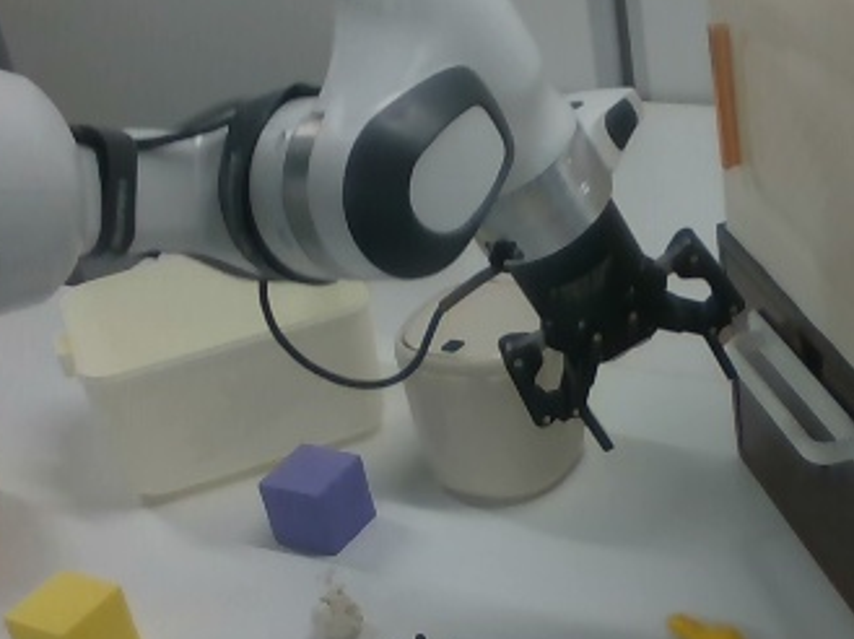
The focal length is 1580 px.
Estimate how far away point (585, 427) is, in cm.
100.6
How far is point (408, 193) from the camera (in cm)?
76.7
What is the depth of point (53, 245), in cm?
63.1
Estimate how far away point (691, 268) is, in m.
0.950
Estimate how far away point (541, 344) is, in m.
0.963
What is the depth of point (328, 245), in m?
0.787
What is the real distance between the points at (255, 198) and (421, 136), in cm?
9.9
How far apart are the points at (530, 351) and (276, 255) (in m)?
0.196
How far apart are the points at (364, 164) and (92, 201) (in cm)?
13.4
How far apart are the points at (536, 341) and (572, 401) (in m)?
0.048
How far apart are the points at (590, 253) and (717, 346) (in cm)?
13.1
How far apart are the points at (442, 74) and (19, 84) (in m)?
0.226
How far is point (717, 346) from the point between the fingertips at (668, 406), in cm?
5.6
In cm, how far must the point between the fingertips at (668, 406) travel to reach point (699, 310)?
6.9
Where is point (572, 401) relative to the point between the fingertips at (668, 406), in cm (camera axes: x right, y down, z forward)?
-6.2, -0.2, -3.6
